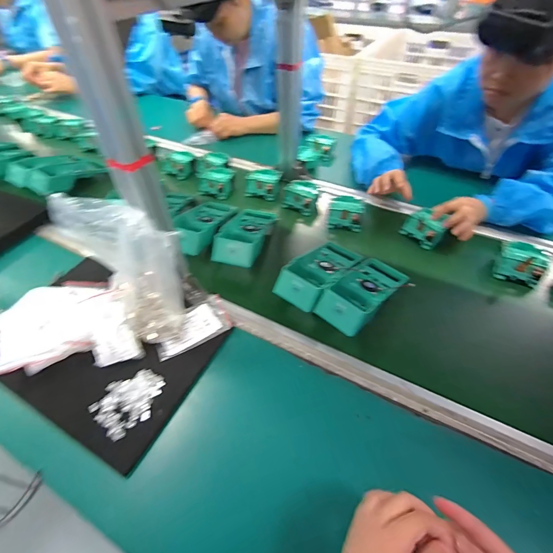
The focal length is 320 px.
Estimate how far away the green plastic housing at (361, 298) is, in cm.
56.4
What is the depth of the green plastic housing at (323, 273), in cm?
60.2
